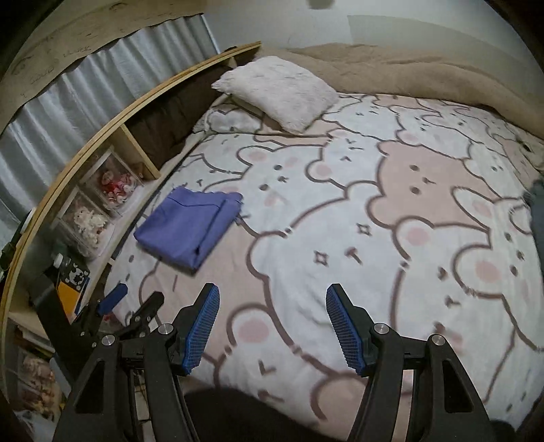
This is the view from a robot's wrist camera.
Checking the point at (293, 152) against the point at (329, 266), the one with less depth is the point at (329, 266).
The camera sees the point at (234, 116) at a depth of 0.694m.
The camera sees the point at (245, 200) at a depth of 0.500m.
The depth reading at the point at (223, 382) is 0.268m.
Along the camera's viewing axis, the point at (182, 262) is 0.391m out.
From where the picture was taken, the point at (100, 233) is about 0.513m away.
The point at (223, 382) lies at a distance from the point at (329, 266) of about 0.266m.
